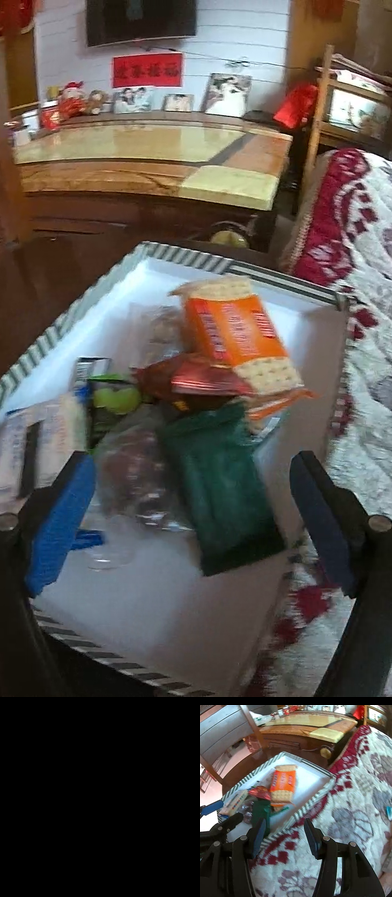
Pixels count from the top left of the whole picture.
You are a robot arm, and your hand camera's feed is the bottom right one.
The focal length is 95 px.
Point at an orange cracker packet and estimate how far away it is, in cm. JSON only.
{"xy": [284, 783], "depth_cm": 22.1}
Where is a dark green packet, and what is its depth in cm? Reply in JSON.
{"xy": [261, 811], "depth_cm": 21.0}
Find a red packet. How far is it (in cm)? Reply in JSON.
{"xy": [261, 792], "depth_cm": 20.1}
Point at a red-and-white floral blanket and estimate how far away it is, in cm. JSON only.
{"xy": [362, 789], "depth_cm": 21.4}
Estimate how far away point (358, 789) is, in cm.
21.8
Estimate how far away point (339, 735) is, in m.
0.378
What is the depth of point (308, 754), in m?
0.341
